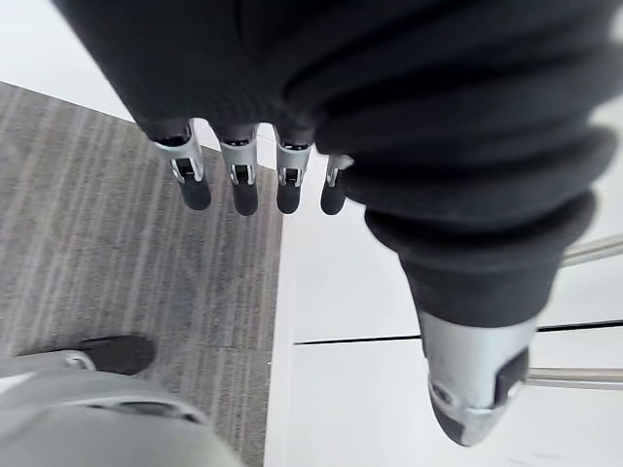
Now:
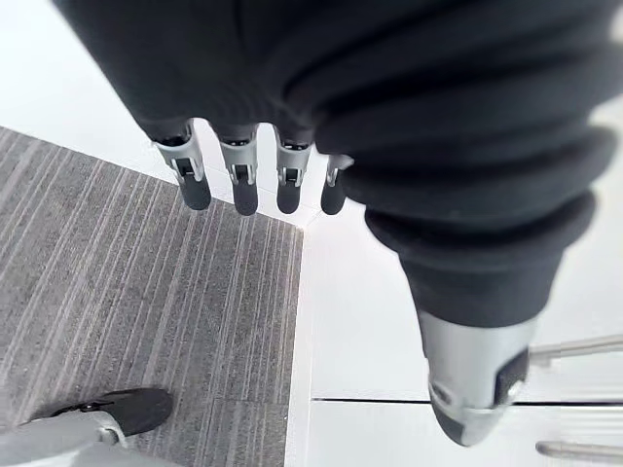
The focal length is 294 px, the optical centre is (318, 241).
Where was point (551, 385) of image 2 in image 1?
hidden
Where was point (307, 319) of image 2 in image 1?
[290, 268]
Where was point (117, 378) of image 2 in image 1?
[94, 326]
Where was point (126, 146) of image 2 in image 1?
[78, 79]
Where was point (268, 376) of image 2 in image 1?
[251, 323]
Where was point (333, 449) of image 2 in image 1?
[311, 389]
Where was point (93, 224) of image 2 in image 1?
[54, 169]
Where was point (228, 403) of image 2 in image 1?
[211, 349]
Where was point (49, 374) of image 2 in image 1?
[22, 322]
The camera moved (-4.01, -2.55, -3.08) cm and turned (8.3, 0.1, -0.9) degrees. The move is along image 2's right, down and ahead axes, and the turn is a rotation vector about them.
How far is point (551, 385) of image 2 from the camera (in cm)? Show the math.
Match in image 1: hidden, so can't triangulate
Estimated depth ~ 21.3 cm
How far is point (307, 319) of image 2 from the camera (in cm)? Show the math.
Match in image 1: (290, 268)
Lens distortion: small
Corrected for the turn = (290, 268) rotated by (-8.3, -0.1, 0.9) degrees = (288, 311)
Shift in x = 288 - 307 = -19 px
Pixels from centre = 288 - 318 = -30 px
Depth = (focal length * move right - pixels from centre * move ahead) / shift = (294 * (-4.01) - (-30) * (-3.08)) / (-19) = (-1178.94 - 92.4) / (-19) = -1271.34 / (-19) = 66.9 cm
